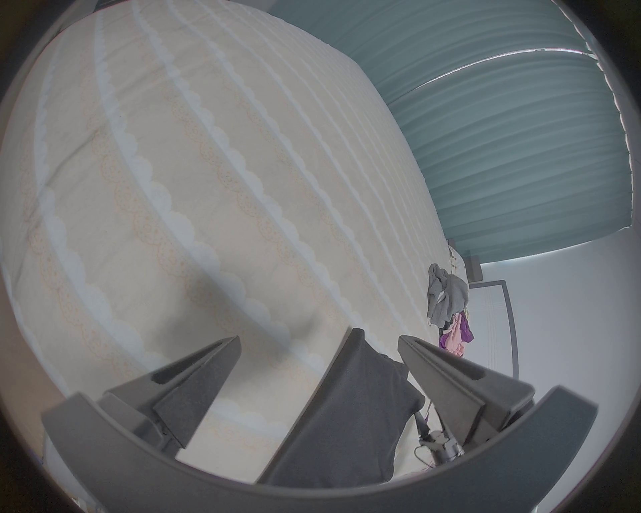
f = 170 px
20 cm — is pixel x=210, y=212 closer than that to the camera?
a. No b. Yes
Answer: b
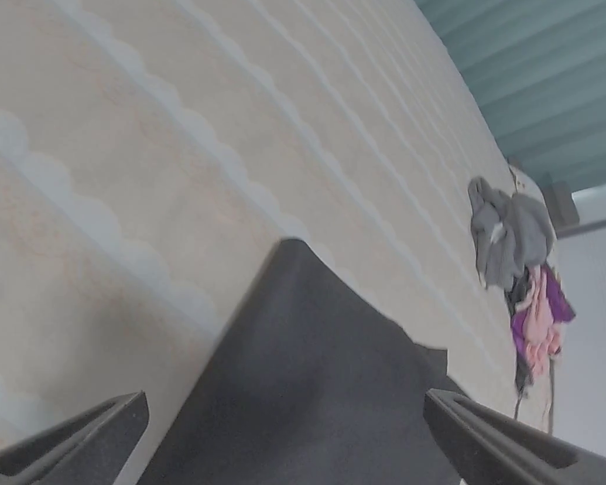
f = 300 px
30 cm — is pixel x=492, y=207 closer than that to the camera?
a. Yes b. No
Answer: b
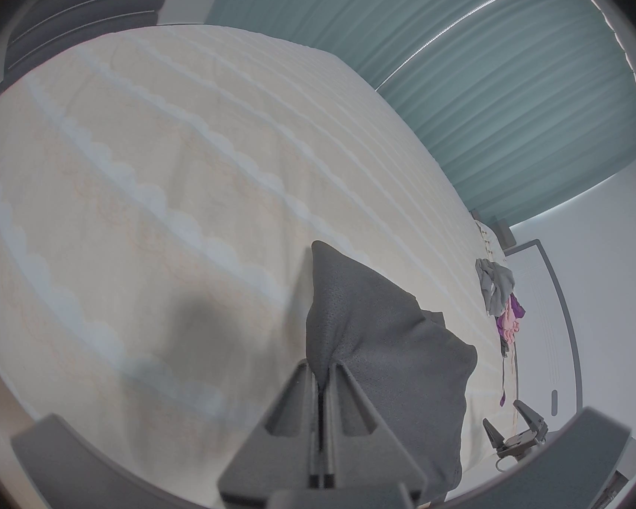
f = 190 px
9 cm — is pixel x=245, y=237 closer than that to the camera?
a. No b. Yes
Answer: a
